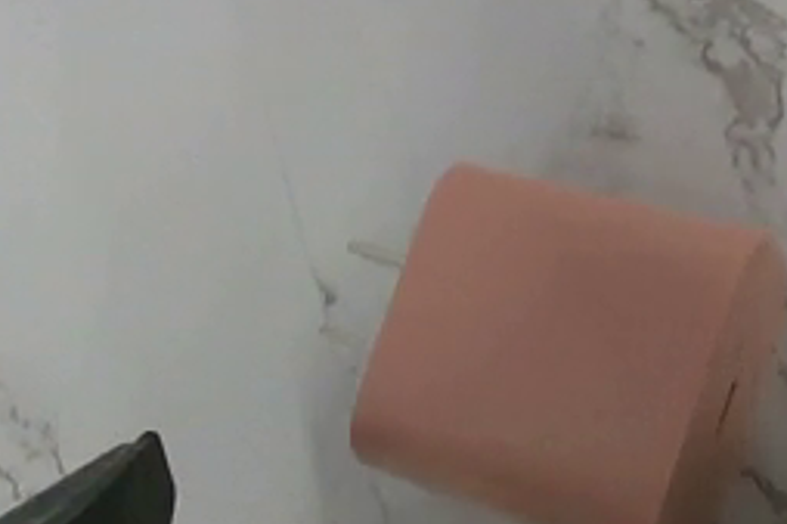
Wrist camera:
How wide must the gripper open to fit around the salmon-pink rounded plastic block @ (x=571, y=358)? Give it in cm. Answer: 4.7 cm
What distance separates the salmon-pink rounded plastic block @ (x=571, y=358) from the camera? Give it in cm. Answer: 14.3 cm
